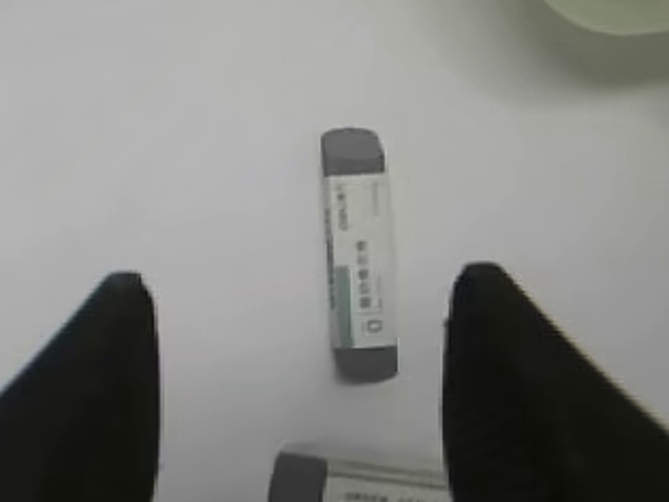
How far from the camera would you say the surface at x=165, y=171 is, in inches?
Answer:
about 10.6 inches
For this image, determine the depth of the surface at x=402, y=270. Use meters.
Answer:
about 0.277 meters
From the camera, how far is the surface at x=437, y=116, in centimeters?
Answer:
about 28.0 centimeters
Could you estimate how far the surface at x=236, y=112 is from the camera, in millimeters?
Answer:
about 272 millimeters
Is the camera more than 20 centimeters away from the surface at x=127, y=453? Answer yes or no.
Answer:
no
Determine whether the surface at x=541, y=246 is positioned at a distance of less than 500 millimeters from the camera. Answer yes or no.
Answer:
yes
